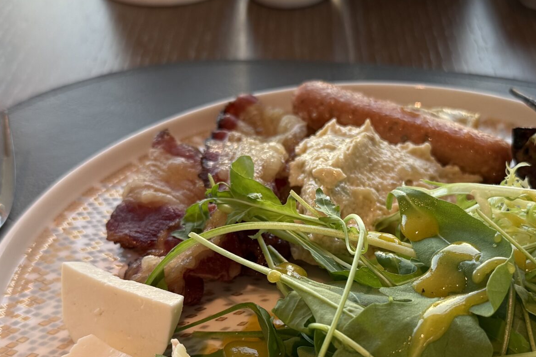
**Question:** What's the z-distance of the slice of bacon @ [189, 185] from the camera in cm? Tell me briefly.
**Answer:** It's roughly 35.1 centimetres from the lens.

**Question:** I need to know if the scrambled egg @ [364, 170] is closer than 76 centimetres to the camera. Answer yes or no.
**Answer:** Yes.

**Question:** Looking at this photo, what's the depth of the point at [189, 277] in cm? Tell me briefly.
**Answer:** It's roughly 31.5 centimetres from the lens.

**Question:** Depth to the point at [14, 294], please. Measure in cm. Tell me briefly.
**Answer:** Roughly 31.3 centimetres.

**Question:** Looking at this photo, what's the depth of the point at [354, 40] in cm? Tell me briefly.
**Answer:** Around 49.8 centimetres.

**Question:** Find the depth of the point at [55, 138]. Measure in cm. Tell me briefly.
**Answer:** Depth: 41.4 centimetres.

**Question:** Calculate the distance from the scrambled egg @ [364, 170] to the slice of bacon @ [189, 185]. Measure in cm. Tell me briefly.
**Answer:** I'd say 6.7 centimetres.

